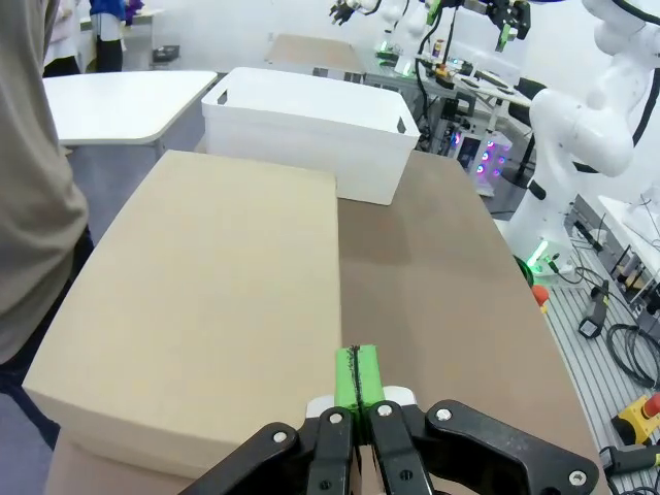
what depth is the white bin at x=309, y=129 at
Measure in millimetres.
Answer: Estimated at 546 mm.
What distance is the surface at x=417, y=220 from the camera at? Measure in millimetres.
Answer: The surface at x=417, y=220 sits about 635 mm away.
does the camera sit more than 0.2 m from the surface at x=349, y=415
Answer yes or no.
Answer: no
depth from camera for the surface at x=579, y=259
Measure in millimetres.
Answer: Somewhere near 823 mm.
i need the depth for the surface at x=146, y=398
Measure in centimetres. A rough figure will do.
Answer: Depth: 20 cm.
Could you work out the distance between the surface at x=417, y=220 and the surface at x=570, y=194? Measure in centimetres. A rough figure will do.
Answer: 37 cm
